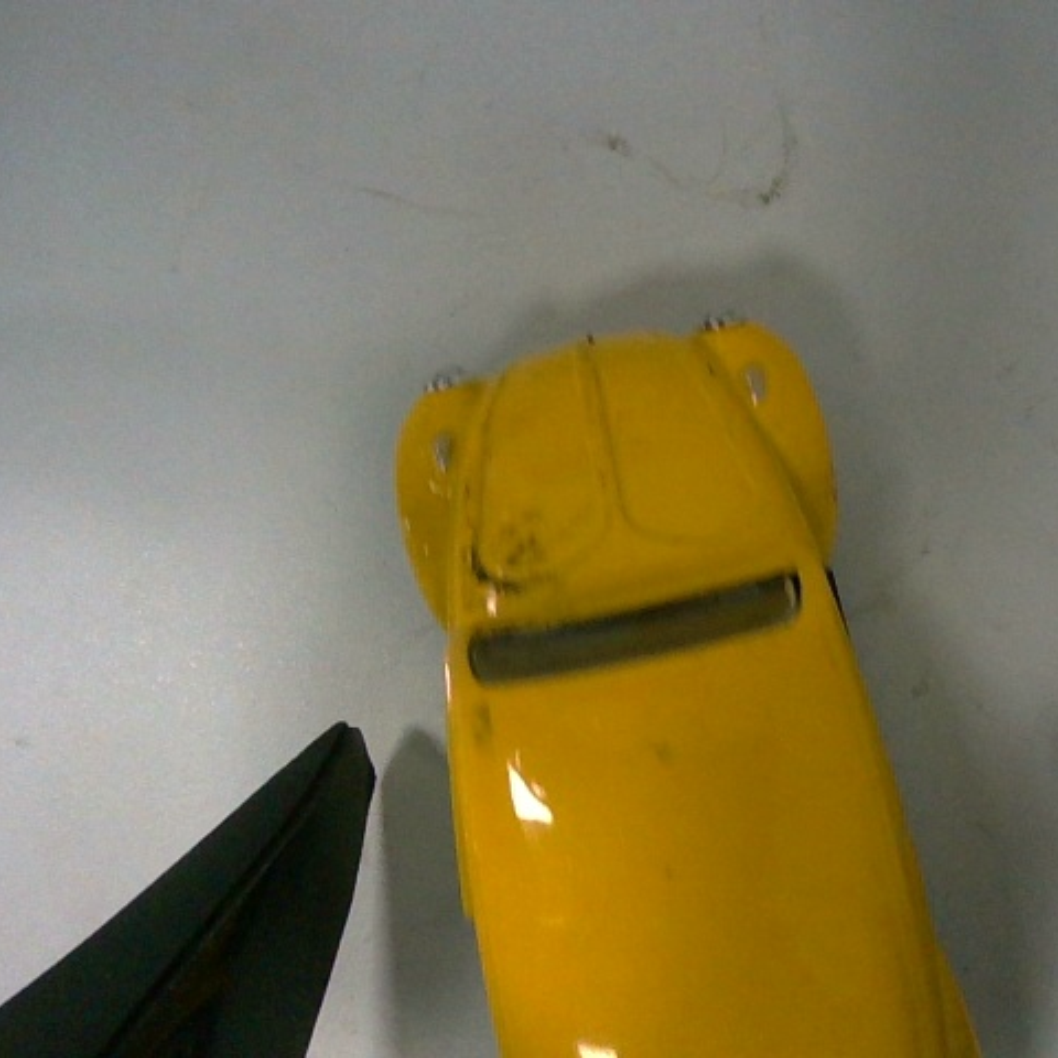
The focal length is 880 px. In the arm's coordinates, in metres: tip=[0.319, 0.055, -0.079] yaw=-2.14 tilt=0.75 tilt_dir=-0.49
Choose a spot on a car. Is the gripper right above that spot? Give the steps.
Car: at (657, 730)
Going straight down, the gripper lands at: (682, 736)
Error right in the image: about -0.003 m
Error up in the image: about 0.001 m
Image right, in the arm's axes = (cos(yaw), sin(yaw)) = (cos(-2.14), sin(-2.14)) = (-0.539, -0.842)
Image up, in the arm's axes = (-sin(yaw), cos(yaw)) = (0.842, -0.539)
Move = error right * image right + error up * image up = -0.003 * (-0.539, -0.842) + 0.001 * (0.842, -0.539) = (0.002, 0.002) m
New position = tip + move = (0.319, 0.055) + (0.002, 0.002) = (0.321, 0.057) m
Length of the move = sqrt(0.002^2 + 0.002^2) = 0.003 m
Lined up (within 0.02 m)? 0.003 < 0.02, so yes
